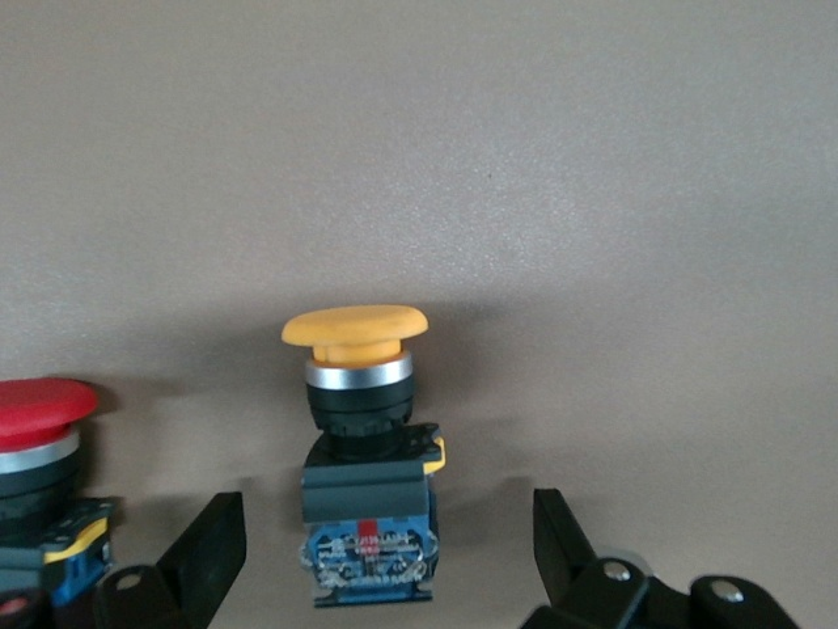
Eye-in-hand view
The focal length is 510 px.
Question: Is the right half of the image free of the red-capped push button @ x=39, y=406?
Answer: Yes.

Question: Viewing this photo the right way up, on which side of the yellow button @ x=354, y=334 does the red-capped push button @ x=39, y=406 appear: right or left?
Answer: Left.

